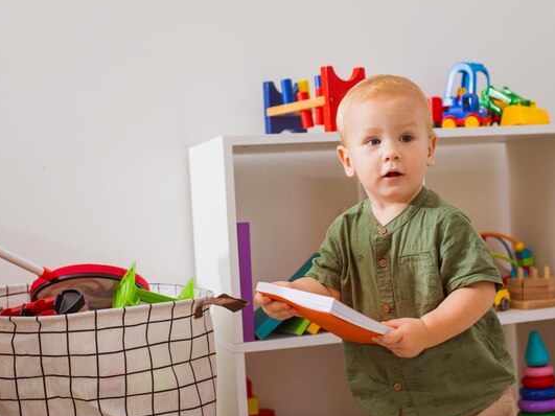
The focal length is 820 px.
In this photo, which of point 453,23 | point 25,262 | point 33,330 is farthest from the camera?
point 453,23

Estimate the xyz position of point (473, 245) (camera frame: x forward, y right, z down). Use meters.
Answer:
(1.13, 0.27, 0.05)

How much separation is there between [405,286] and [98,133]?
87 centimetres

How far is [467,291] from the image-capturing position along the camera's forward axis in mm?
1108

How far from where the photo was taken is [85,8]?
176 cm

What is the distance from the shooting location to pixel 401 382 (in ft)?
3.90

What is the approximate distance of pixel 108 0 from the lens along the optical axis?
69.7 inches

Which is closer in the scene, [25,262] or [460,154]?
[25,262]

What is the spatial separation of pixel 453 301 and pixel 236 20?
1.00m

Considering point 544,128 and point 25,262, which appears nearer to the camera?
point 25,262

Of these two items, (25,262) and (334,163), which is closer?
(25,262)

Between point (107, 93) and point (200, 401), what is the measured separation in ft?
2.64

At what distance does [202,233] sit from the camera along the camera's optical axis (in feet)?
5.74

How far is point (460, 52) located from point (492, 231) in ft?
1.51

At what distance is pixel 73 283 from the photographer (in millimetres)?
1329

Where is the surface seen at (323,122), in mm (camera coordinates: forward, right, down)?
(1658, 94, -173)

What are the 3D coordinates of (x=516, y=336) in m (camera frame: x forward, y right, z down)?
(2.08, 0.61, 0.33)

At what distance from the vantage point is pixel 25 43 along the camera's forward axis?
1.72 metres

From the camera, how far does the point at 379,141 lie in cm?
116

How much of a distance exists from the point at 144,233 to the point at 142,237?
0.01 meters

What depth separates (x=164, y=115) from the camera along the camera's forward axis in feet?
5.97

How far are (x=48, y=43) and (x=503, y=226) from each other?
119 cm

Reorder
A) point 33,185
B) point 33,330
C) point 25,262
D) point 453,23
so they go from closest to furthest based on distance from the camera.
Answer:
point 33,330 → point 25,262 → point 33,185 → point 453,23
